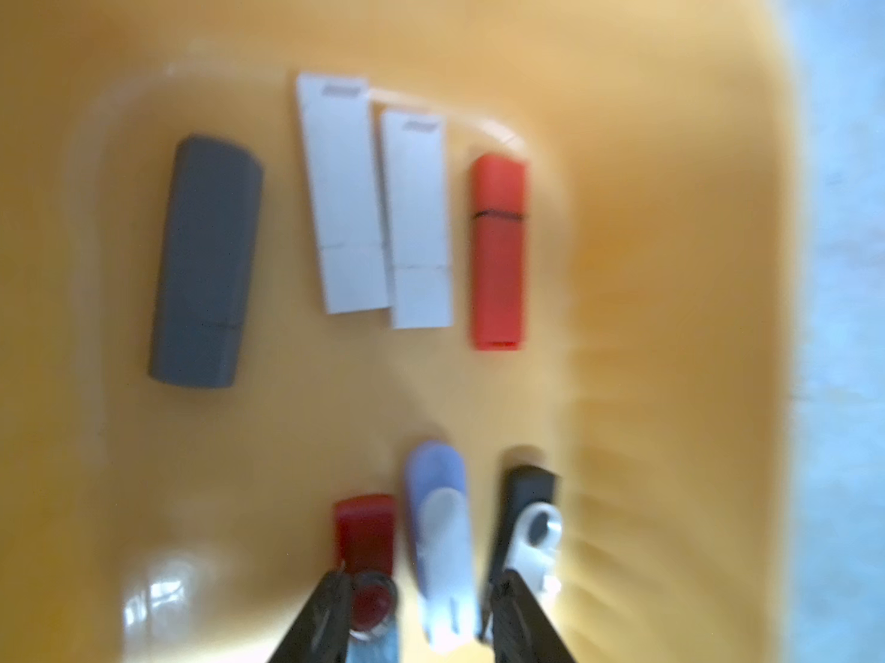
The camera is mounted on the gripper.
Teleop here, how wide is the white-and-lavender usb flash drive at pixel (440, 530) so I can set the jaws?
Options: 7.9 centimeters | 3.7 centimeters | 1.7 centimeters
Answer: 1.7 centimeters
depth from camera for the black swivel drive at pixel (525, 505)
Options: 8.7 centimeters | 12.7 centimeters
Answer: 12.7 centimeters
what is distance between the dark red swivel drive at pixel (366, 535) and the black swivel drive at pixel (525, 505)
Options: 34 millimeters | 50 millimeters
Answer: 50 millimeters
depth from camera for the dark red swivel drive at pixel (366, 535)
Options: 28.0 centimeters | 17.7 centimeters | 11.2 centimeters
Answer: 11.2 centimeters
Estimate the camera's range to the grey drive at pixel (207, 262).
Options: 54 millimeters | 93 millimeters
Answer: 93 millimeters
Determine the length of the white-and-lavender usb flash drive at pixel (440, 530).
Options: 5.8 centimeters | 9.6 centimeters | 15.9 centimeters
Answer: 5.8 centimeters
